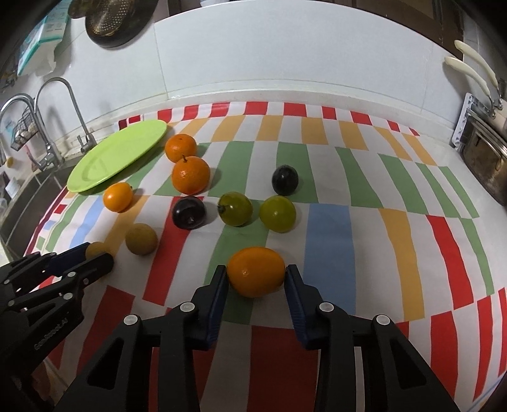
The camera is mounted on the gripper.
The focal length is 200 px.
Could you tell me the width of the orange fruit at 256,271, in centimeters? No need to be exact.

3 cm

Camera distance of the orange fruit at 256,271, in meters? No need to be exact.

0.10 m

